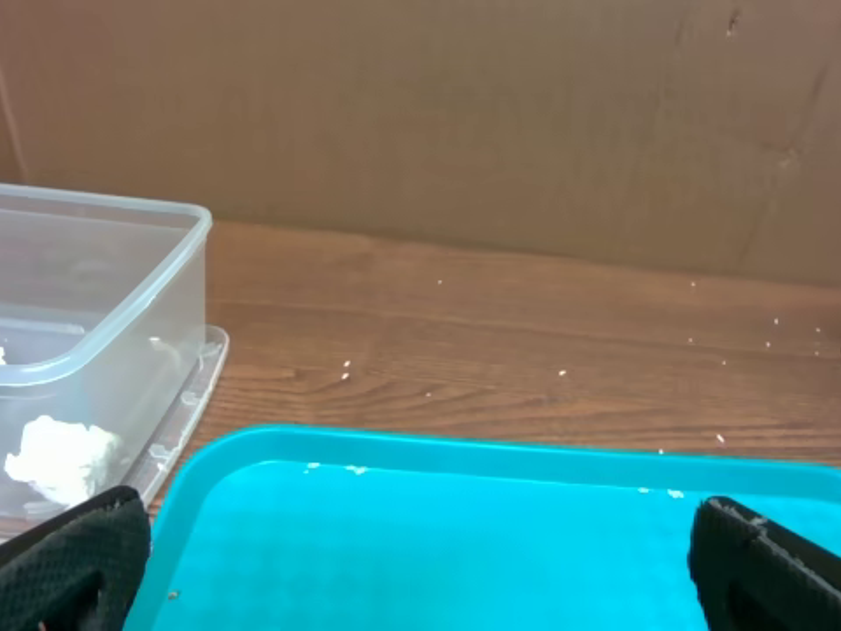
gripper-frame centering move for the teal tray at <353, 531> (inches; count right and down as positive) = -1.4, 5.9
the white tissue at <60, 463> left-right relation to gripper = left
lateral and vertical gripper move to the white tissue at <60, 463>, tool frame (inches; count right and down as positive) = -6.3, 3.8
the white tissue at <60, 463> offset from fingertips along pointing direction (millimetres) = 124
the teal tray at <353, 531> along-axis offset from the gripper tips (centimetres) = 13.8
